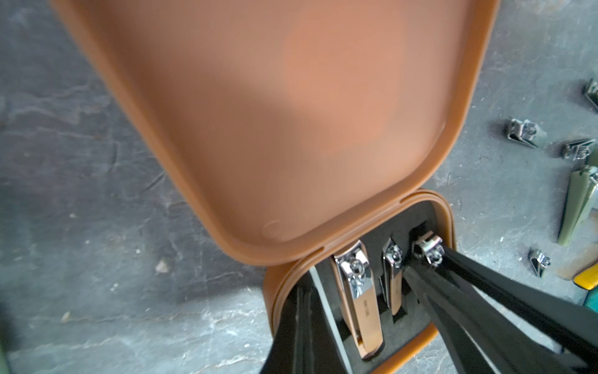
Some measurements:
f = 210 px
what depth is the point at (x=206, y=253) at
Measure in inches. About 3.5 in.
Could you estimate how far the point at (x=351, y=315) is from the camera (inches)? About 4.5 in.
Are the camera and the point at (x=513, y=97) separated by more than 10 in? No.
quick check: the point at (x=97, y=131) or the point at (x=270, y=304) closer to cam? The point at (x=97, y=131).
I'd like to know which is nearer the camera: the point at (x=261, y=64) or the point at (x=431, y=74). The point at (x=261, y=64).
how far between the point at (x=351, y=315) and the point at (x=431, y=74)
Measure in inches. About 4.8 in.
